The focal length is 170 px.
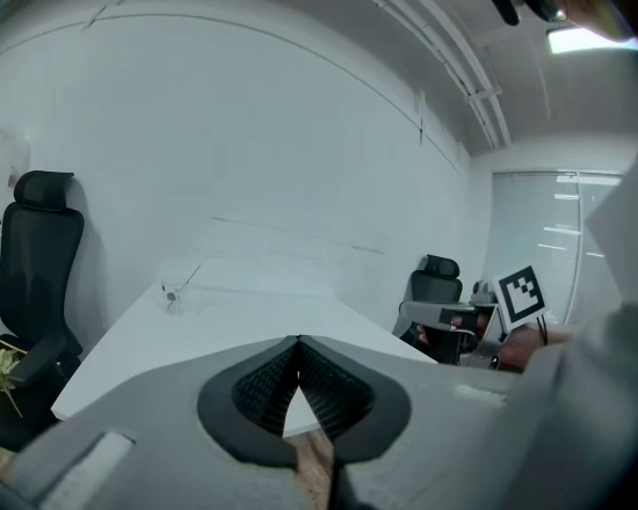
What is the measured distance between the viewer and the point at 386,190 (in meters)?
1.07

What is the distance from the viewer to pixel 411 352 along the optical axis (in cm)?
55.0

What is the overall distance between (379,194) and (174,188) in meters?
1.08

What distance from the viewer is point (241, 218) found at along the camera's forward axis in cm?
68.8

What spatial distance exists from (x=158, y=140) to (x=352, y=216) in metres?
1.00

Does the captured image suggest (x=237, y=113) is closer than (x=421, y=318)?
No

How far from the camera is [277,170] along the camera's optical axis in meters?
0.73

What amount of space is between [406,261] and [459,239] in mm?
1148

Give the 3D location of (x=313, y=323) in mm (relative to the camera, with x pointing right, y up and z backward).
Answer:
(-17, -260, -633)

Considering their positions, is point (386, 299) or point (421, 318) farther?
point (386, 299)

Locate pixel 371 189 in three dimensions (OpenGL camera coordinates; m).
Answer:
(0.322, 0.393, -1.005)

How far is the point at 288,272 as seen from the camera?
0.83 meters

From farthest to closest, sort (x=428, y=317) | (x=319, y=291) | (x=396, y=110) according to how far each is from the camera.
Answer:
(x=396, y=110)
(x=319, y=291)
(x=428, y=317)

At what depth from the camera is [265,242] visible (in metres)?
0.75

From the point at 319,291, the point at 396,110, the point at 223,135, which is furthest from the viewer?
the point at 396,110

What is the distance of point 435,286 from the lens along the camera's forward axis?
4.348 ft

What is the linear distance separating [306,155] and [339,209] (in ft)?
1.05

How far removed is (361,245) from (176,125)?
1098 mm

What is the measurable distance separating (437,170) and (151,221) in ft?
6.80

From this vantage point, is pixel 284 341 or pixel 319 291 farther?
pixel 319 291

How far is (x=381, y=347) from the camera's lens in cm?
56.0

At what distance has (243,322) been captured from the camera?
20.09 inches

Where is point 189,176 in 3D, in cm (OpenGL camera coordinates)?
(-51.2, 31.5, -55.5)
